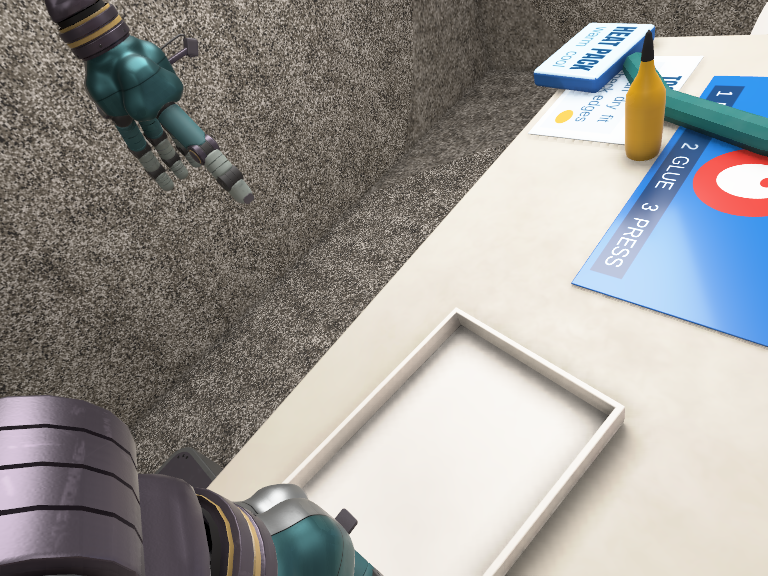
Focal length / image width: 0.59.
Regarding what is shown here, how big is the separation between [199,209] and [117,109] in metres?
1.127

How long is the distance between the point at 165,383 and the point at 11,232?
0.784 m

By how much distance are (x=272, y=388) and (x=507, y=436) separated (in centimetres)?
129.9

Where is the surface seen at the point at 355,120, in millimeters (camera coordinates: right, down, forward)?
(-132, -777, 2149)

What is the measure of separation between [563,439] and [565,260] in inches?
11.49

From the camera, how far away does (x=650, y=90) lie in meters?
0.715

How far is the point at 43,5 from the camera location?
1266mm

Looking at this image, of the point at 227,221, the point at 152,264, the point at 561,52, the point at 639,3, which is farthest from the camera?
the point at 639,3

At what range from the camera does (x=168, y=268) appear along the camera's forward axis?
174.5 cm

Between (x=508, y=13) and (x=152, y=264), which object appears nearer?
(x=152, y=264)

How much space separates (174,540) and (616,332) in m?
0.581

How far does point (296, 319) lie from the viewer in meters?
1.921

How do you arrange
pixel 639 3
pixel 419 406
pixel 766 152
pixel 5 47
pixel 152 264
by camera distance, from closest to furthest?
pixel 419 406, pixel 766 152, pixel 5 47, pixel 152 264, pixel 639 3

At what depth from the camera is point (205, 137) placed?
703 millimetres

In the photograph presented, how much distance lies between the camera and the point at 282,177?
1969mm

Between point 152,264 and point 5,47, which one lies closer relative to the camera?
point 5,47

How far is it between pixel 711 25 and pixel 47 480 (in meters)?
2.522

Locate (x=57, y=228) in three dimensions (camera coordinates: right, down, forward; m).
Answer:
(-1.024, -0.187, 1.453)

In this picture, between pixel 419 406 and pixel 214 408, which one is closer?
pixel 419 406

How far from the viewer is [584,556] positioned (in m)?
0.472

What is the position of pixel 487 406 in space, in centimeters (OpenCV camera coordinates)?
(13.5, 15.5, 60.5)

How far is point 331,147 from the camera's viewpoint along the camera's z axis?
82.70 inches

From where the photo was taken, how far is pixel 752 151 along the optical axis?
0.725 metres
